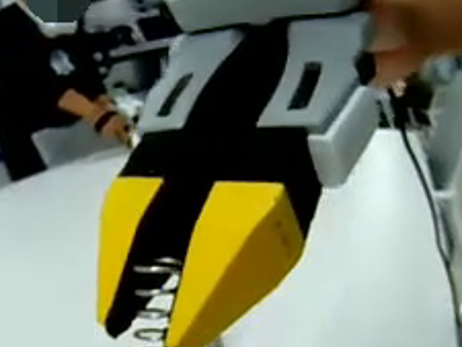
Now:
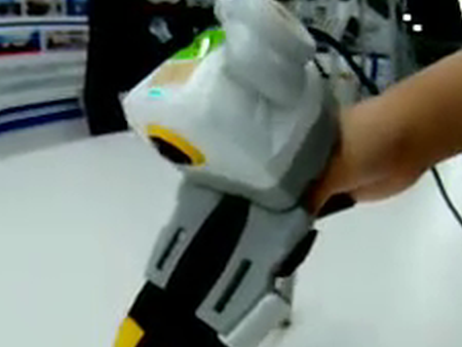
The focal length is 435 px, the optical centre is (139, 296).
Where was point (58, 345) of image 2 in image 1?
out of view
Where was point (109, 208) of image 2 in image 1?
[38, 256]
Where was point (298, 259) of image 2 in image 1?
moved
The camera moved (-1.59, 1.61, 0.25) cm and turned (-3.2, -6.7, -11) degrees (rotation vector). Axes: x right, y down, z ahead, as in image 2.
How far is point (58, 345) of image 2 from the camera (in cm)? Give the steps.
Match in image 1: out of view, so can't triangulate
Depth by eye ≈ 34.8 cm
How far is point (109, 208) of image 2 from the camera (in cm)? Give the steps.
Match in image 1: (38, 256)
Lens distortion: small
Corrected for the turn = (38, 256) rotated by (3.2, 6.7, 11) degrees = (101, 219)
Disparity in y = 219 − 208 = 11 px
Pixels from centre = 219 − 296 = -77 px
Depth = (focal length × move down − pixels from centre × move ahead) / disparity = (435 × 1.61 − (-77) × 0.25) / 11 = (700.35 − (-19.25)) / 11 = 719.6 / 11 = 65.4 cm
